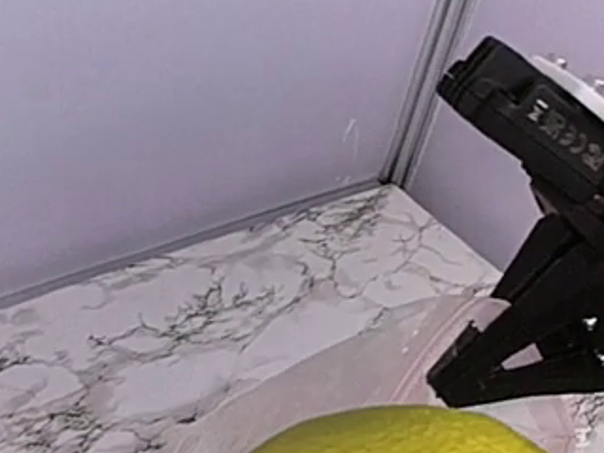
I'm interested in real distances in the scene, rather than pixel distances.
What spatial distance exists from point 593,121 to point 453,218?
69.0cm

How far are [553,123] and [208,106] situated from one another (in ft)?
1.656

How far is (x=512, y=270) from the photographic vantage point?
0.225 m

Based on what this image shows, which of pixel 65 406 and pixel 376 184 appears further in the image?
pixel 376 184

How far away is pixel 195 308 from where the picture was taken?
619mm

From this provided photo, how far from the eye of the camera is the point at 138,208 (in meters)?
0.653

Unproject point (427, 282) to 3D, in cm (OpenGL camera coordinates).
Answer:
(14.3, -6.4, -71.4)

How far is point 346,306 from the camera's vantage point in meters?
0.658

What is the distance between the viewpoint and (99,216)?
62.4cm

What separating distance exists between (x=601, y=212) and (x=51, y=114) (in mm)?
463

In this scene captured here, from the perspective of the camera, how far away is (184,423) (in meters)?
0.511

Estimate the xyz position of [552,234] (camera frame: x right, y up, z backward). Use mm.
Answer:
(90, -3, -218)

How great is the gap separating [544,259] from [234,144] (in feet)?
1.665

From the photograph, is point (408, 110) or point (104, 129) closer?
point (104, 129)

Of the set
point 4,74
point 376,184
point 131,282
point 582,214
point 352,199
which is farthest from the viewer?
point 376,184

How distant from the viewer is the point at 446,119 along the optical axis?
0.816 metres

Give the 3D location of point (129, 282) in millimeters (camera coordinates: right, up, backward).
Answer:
(-175, -55, -627)

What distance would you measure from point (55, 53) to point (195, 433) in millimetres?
324

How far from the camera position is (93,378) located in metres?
0.530

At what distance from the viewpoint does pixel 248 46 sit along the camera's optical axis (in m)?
0.617

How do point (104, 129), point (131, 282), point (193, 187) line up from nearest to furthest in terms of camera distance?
1. point (104, 129)
2. point (131, 282)
3. point (193, 187)

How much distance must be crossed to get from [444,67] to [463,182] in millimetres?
154
